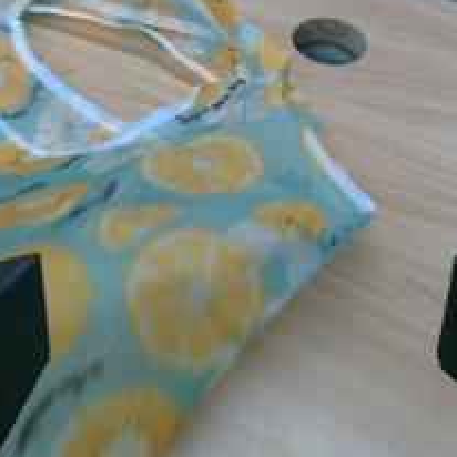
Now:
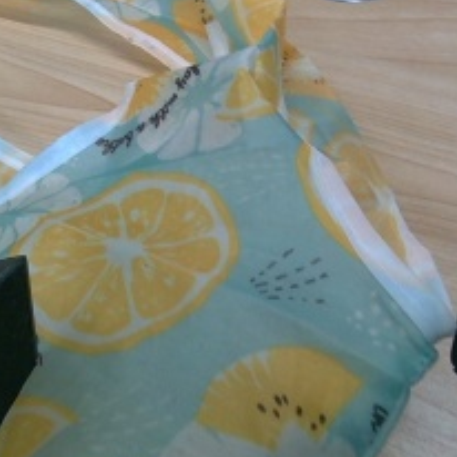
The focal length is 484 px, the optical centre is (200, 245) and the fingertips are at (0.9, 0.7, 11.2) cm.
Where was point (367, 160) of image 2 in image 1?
[332, 148]
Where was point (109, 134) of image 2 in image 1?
[184, 113]
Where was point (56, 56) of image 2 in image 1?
[134, 71]
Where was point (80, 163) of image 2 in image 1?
[167, 126]
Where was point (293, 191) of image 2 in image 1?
[296, 145]
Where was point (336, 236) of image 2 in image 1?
[318, 168]
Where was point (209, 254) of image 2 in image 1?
[250, 168]
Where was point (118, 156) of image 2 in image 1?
[191, 125]
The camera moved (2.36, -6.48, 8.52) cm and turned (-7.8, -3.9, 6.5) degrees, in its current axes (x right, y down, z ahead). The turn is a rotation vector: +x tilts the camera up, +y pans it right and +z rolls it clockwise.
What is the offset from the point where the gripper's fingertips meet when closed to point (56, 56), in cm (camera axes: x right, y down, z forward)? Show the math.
Match in image 1: (134, 71)
Lens distortion: small
Without the rotation = (134, 71) rotated by (7.8, 3.9, -6.5) degrees = (140, 2)
Shift in x = 140 - 56 = 84 px
Pixels from centre = 140 - 200 = -60 px
Depth = (focal length * move right - pixels from centre * move ahead) / shift = (484 * 2.36 - (-60) * 8.52) / 84 = (1142.24 - (-511.2)) / 84 = 1653.44 / 84 = 19.7 cm
Right of the camera = (x - centre x) * depth / focal length = (56 - 200) * 19.7 / 484 = -5.9 cm
Down from the camera = (y - centre y) * depth / focal length = (56 - 245) * 19.7 / 484 = -7.7 cm
Offset = (right, down, depth) - fingertips = (-5.9, -7.7, 19.7) - (0.9, 0.7, 11.2) = (-6.8, -8.4, 8.5) cm
Between the fingers? no
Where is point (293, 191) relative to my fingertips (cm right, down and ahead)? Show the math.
Match in image 1: (296, 145)
Lens distortion: small
Without the rotation = (296, 145) rotated by (7.8, 3.9, -6.5) degrees = (319, 59)
Shift in y = 59 - 191 = -132 px
Pixels from centre = 59 - 245 = -186 px
Depth = (focal length * move down - pixels from centre * move ahead) / shift = (484 * (-6.48) - (-186) * 8.52) / (-132) = (-3136.32 - (-1584.72)) / (-132) = -1551.6 / (-132) = 11.8 cm
Right of the camera = (x - centre x) * depth / focal length = (293 - 200) * 11.8 / 484 = 2.3 cm
Down from the camera = (y - centre y) * depth / focal length = (191 - 245) * 11.8 / 484 = -1.3 cm
Offset = (right, down, depth) - fingertips = (2.3, -1.3, 11.8) - (0.9, 0.7, 11.2) = (1.4, -2.0, 0.6) cm
Between the fingers? maybe
